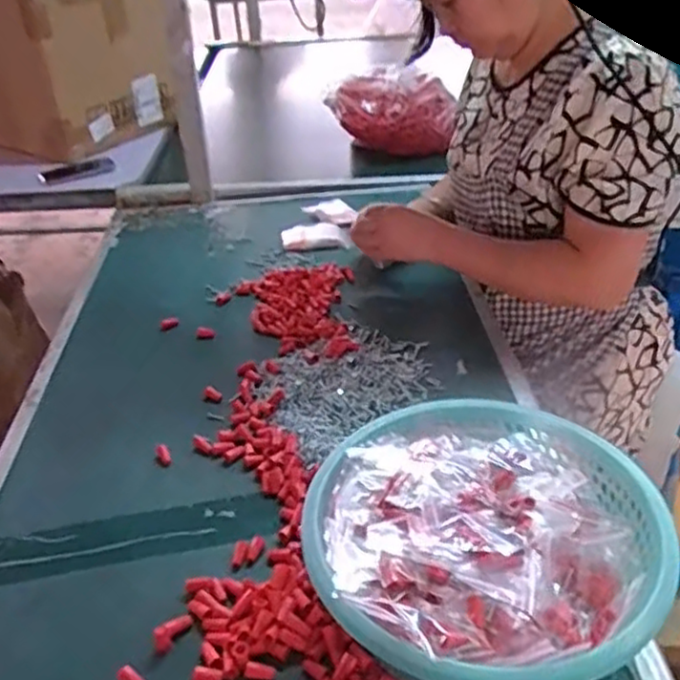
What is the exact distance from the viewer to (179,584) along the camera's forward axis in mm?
616

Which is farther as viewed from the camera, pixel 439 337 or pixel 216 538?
pixel 439 337

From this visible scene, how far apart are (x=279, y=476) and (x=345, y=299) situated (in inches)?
14.70

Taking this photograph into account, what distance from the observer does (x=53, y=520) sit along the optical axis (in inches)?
27.44

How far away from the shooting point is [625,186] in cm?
83.5

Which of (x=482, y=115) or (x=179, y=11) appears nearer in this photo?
(x=482, y=115)

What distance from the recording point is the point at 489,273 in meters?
0.91

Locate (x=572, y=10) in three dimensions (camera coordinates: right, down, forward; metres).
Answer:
(0.290, -0.410, 0.888)

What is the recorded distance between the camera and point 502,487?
0.58 metres

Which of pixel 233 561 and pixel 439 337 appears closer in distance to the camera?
pixel 233 561

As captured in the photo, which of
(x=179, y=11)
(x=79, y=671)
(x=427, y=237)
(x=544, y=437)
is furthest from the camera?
(x=179, y=11)

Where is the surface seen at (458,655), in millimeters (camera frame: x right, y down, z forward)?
(76, 202, 456)

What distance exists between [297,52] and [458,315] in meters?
1.99

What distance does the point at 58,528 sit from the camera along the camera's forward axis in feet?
2.26

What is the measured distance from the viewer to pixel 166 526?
0.68m

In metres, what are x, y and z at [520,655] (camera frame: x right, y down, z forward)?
(0.116, 0.204, 0.460)

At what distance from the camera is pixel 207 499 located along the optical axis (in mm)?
713

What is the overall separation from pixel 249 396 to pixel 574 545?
1.382 ft

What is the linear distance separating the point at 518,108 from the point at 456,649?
721 mm

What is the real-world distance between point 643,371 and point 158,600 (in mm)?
732

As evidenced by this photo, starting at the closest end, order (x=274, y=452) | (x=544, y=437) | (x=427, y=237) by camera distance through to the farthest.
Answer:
1. (x=544, y=437)
2. (x=274, y=452)
3. (x=427, y=237)

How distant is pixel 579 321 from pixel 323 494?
0.56 m

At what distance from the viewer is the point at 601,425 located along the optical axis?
1.00 meters
